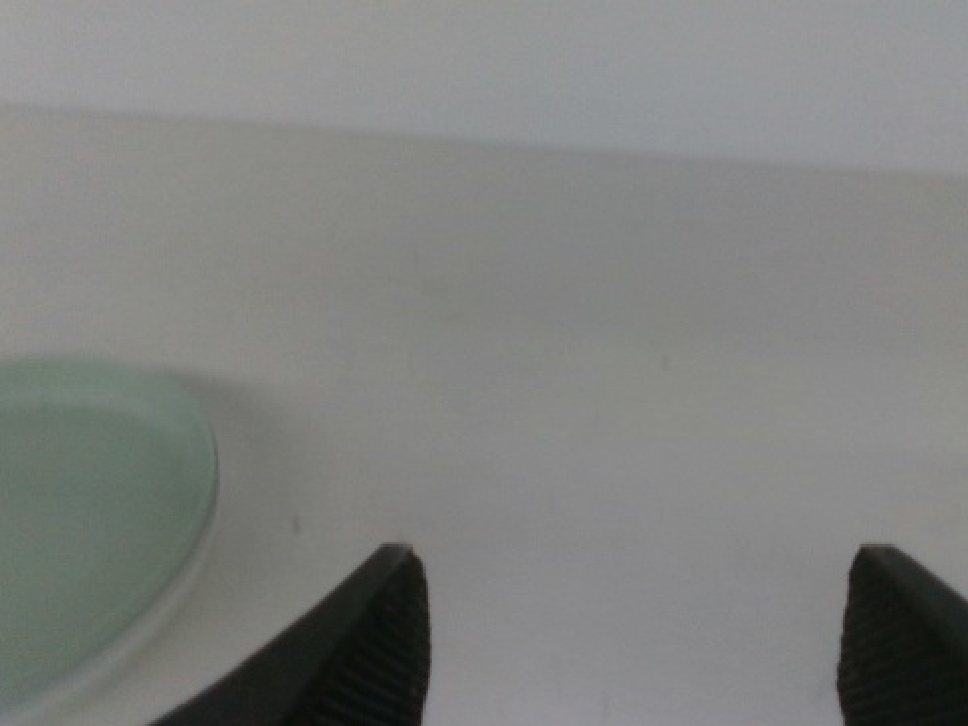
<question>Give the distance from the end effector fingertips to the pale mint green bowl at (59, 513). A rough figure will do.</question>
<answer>Estimated at 13 in.</answer>
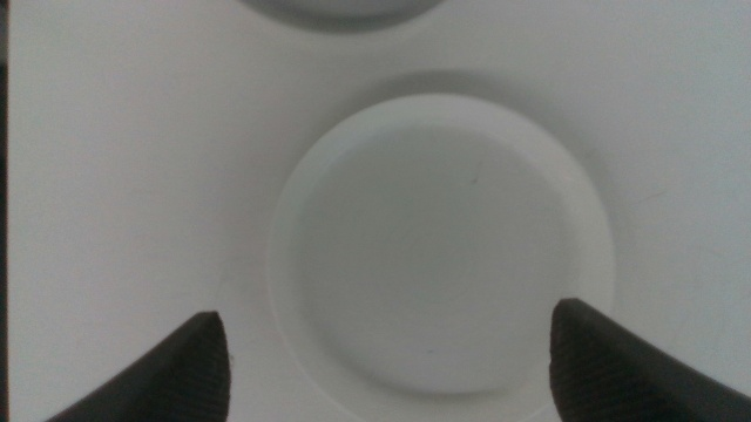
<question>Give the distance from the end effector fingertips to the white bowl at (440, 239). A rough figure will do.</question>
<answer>Estimated at 7 in.</answer>
